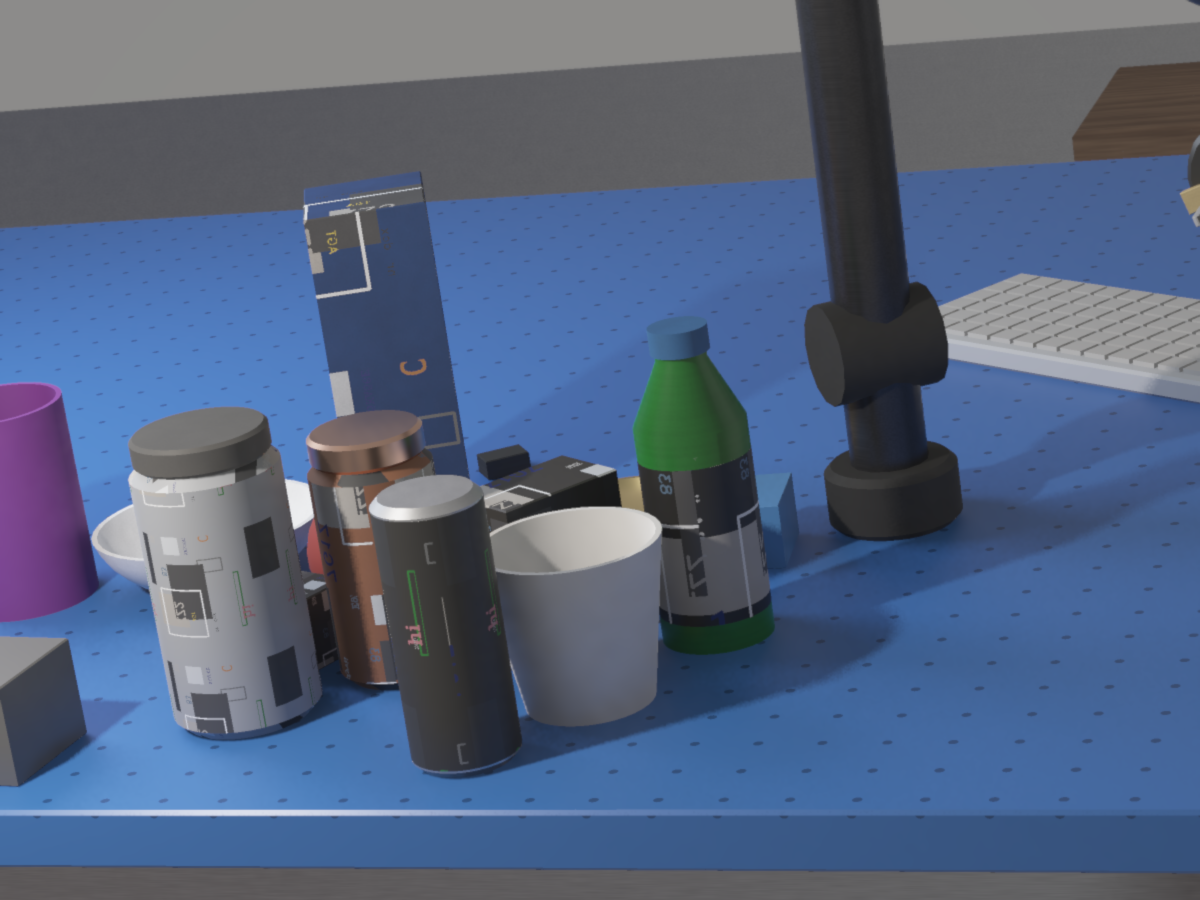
Question: Please compute the straight-line distance between the bottle at pixel x=701, y=497 and the can at pixel x=446, y=625.
Answer: about 0.17 m

Question: Please compute the straight-line distance between the spot at pixel x=823, y=192 and the block at pixel x=503, y=461.
Answer: about 0.32 m

Question: Please compute the straight-line distance between the jar at pixel x=223, y=572 and the spot at pixel x=437, y=462.
Answer: about 0.27 m

Question: Please compute the straight-line distance between the spot at pixel x=272, y=702 and the spot at pixel x=408, y=555.
Answer: about 0.15 m

